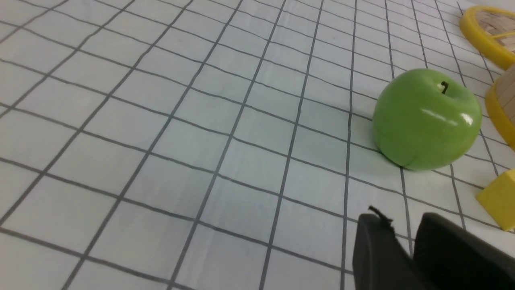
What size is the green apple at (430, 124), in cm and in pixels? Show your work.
True span ~ 7.5 cm
Edges: (381, 93), (468, 149)
Span in pixels = sqrt((468 - 381)**2 + (149 - 93)**2) = 103 px
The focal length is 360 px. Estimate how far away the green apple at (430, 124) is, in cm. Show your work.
Depth = focal length * true span / span in pixels = 360 * 7.5 / 103 = 26.2 cm
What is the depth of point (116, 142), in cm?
24.4
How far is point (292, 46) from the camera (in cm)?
38.7
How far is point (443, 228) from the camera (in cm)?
10.4
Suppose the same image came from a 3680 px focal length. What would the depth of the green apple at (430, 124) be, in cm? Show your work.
Depth = focal length * true span / span in pixels = 3680 * 7.5 / 103 = 268.0 cm
